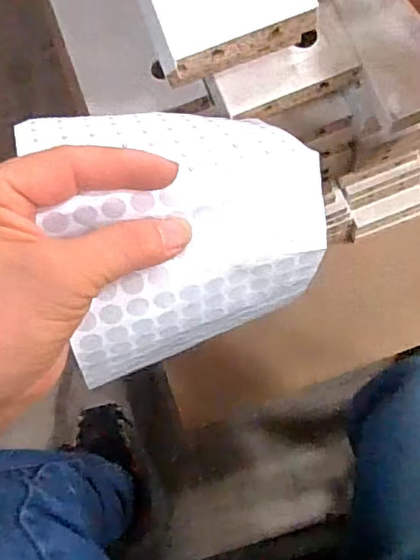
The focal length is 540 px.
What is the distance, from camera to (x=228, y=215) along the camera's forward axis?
0.232m

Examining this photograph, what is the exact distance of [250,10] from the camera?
268 mm

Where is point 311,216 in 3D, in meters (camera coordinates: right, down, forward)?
(0.046, -0.029, 0.242)

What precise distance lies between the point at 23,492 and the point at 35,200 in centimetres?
19.3

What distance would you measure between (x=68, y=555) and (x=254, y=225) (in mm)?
238

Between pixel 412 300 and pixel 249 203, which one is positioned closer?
pixel 249 203

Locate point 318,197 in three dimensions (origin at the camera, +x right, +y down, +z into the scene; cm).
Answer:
(4.9, -3.7, 24.1)

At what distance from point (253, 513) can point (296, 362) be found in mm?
231

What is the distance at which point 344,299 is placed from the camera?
589mm

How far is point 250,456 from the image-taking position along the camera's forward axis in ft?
2.242

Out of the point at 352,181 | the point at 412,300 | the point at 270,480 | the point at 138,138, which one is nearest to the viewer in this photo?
the point at 138,138

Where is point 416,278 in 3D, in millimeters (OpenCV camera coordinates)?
(226, -1, 575)

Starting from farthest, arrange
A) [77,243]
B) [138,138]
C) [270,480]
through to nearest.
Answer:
[270,480], [138,138], [77,243]

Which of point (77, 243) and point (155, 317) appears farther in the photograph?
point (155, 317)

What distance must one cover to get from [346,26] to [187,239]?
0.521ft

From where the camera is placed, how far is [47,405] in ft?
2.391

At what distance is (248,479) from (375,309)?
0.281m

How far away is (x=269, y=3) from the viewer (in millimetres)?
266

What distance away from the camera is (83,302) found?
197mm

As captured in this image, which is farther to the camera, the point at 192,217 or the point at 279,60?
the point at 279,60

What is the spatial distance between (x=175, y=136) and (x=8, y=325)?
0.378ft

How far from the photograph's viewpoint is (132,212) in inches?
8.88

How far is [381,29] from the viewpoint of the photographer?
285 millimetres
